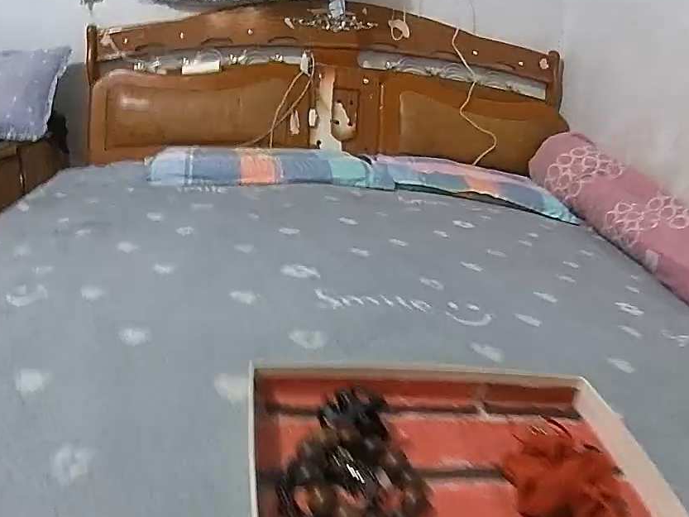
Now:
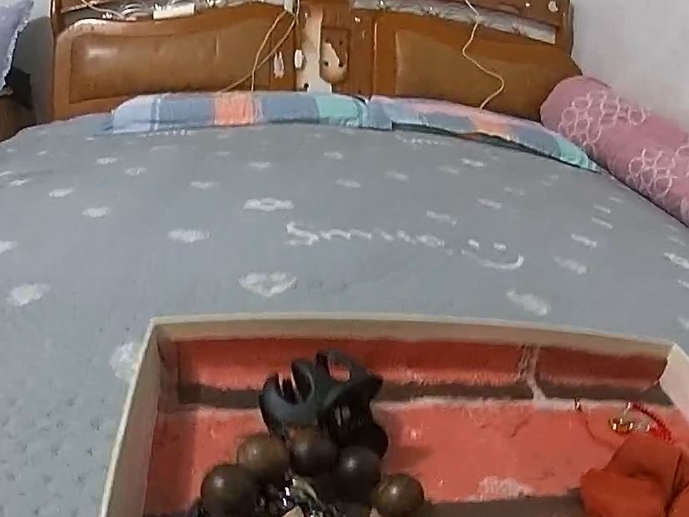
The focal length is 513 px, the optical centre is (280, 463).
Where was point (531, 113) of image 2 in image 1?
[521, 168]
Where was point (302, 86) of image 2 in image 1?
[315, 143]
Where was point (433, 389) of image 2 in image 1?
[416, 407]
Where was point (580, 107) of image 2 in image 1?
[564, 163]
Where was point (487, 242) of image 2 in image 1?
[464, 304]
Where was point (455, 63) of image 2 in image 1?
[453, 121]
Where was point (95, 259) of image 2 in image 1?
[180, 312]
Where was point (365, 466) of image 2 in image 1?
[377, 446]
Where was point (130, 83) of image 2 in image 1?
[161, 134]
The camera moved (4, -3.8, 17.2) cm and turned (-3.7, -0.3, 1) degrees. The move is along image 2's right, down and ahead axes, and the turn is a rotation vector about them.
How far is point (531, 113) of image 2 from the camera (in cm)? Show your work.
In image 1: (521, 168)
Lens distortion: too large to triangulate
Depth by eye ~ 121.6 cm
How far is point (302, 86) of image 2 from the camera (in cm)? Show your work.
In image 1: (315, 143)
Lens distortion: too large to triangulate
Depth by eye ~ 125.3 cm
